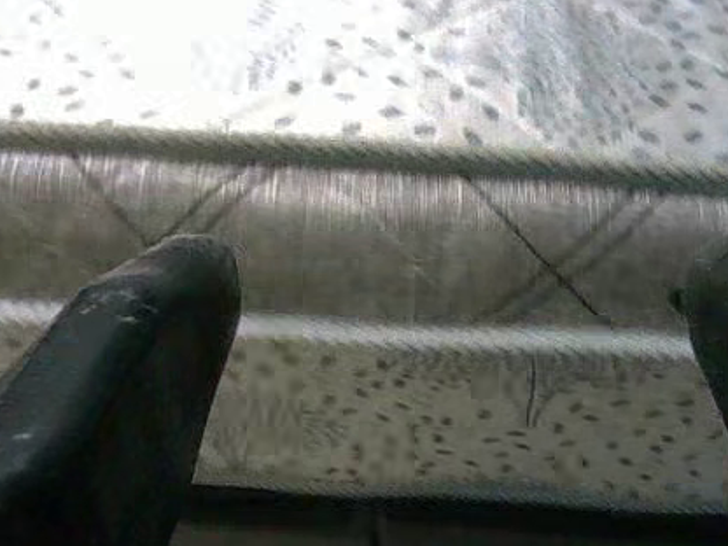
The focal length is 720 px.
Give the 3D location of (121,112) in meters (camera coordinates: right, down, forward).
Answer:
(-0.096, -0.064, 0.288)

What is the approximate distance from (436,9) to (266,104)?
0.10m

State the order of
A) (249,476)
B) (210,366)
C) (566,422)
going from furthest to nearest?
(249,476), (566,422), (210,366)

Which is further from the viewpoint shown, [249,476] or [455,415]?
[249,476]

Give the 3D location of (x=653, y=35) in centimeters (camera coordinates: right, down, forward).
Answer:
(13.3, -10.9, 31.2)

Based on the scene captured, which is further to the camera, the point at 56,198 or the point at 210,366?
the point at 56,198

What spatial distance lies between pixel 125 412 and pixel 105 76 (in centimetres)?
27.2

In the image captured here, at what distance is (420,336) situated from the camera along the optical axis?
0.28m

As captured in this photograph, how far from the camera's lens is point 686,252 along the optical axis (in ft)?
0.83

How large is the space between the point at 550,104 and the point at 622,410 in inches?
5.43

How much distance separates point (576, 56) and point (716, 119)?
6.6 centimetres

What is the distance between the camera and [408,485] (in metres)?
0.38

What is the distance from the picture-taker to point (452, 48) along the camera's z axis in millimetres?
309

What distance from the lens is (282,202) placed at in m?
0.27

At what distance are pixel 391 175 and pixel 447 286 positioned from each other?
46 millimetres

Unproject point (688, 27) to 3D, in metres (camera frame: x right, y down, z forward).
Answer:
(0.151, -0.114, 0.316)

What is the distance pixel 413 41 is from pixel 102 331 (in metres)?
0.27

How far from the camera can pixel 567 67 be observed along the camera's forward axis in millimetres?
297

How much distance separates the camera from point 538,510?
1.283 feet

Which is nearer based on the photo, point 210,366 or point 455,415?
point 210,366

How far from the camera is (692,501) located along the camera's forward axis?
0.37 meters

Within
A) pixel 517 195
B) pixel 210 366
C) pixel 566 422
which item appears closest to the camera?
pixel 210 366

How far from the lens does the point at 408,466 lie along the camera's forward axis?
0.37 meters
